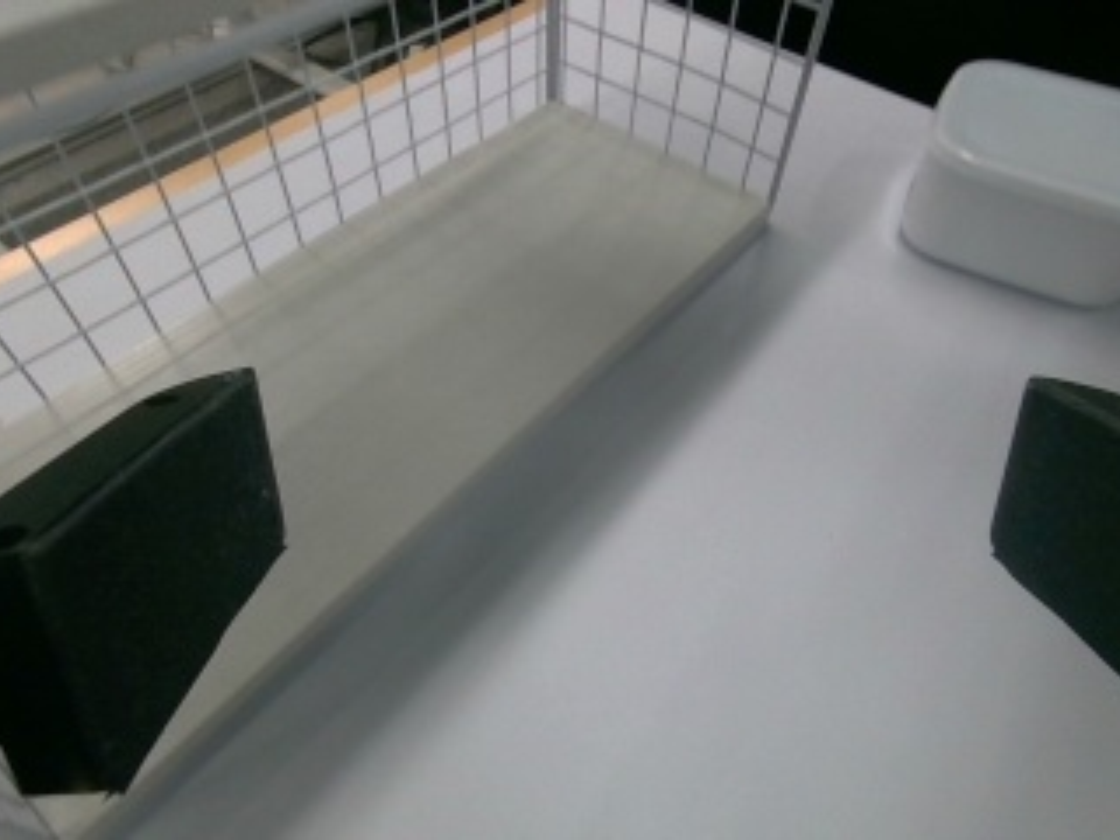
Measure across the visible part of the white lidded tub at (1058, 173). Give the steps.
True size ≈ 11.1 cm
Opposite edges: (1029, 292), (1092, 85)
Apparent size = √((1092 − 1029)² + (292 − 85)²) = 216 px
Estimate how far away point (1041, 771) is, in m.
0.245
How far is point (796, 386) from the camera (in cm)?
34.3
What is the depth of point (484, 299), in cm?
34.5
